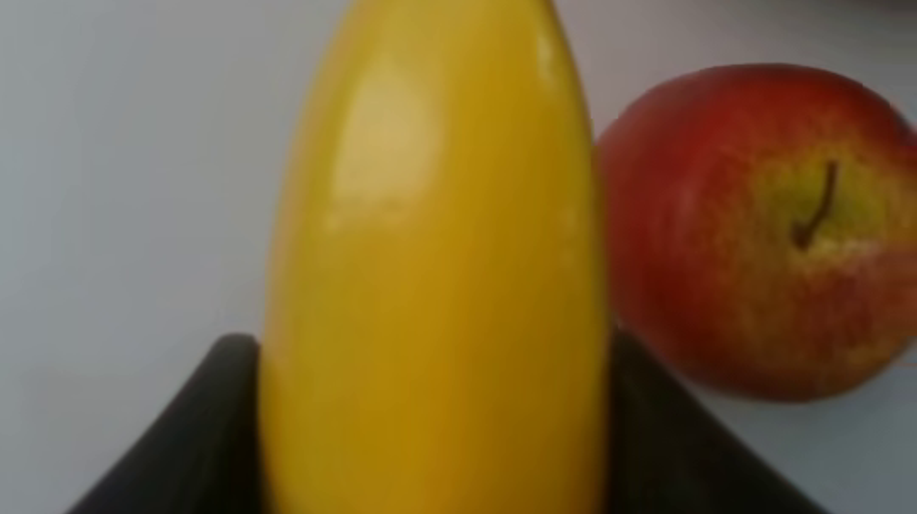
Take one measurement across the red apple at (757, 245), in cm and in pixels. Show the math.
True size ≈ 7.2 cm
Endpoints: (757, 65), (757, 396)
Size in pixels = 396 − 65 = 331 px
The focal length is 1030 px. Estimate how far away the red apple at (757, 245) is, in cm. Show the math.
Distance from the camera = focal length × true size / size in pixels = 1030 × 7.2 / 331 = 22.4 cm
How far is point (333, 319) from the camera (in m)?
0.08
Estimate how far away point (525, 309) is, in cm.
8.2
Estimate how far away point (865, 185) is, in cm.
21.7
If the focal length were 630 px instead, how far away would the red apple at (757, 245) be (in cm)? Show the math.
Distance from the camera = focal length × true size / size in pixels = 630 × 7.2 / 331 = 13.7 cm
